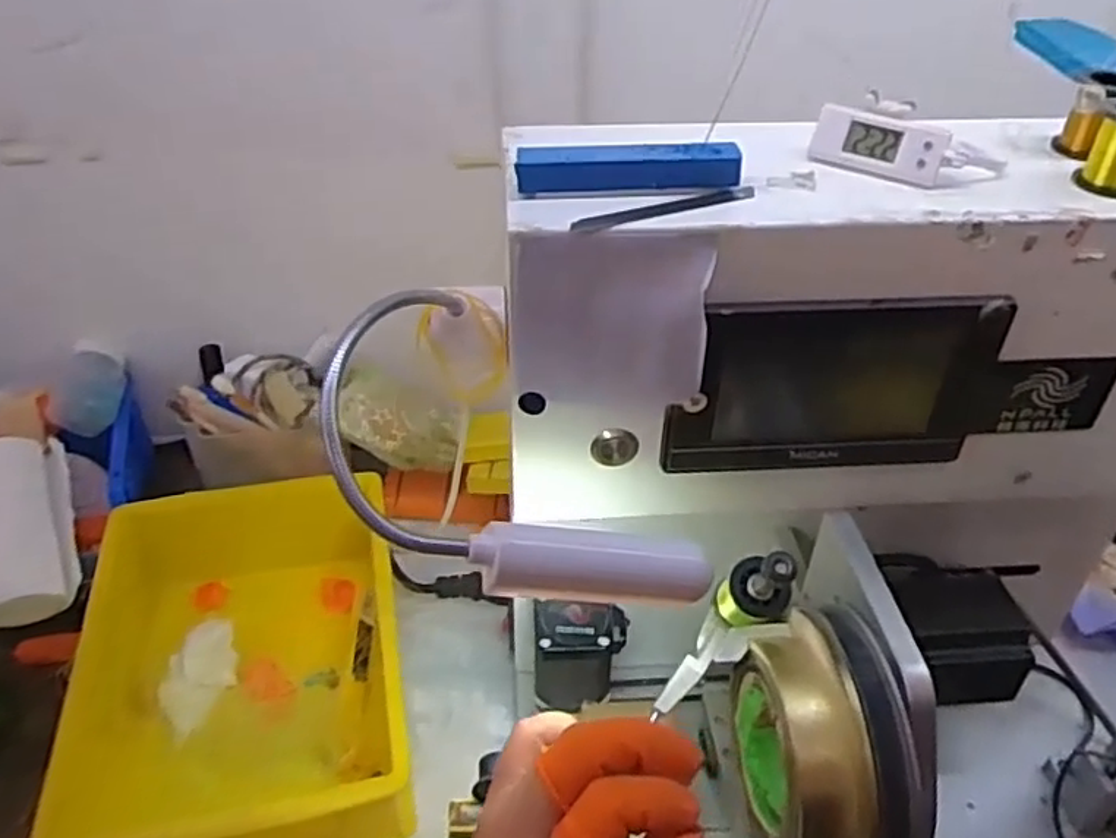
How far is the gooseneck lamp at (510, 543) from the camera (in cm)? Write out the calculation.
Opposite edges: (393, 292), (689, 603)
Actual span ≈ 14.8 cm
Apparent span = √((689 - 393)² + (603 - 292)²) = 429 px
Focal length ≈ 870 px
Distance from the camera = focal length × actual span / apparent span = 870 × 14.8 / 429 = 30.0 cm
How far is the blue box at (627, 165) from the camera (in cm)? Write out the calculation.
Opposite edges: (514, 171), (741, 165)
Actual span ≈ 8.7 cm
Apparent span = √((741 - 514)² + (171 - 165)²) = 227 px
Distance from the camera = focal length × actual span / apparent span = 870 × 8.7 / 227 = 33.3 cm
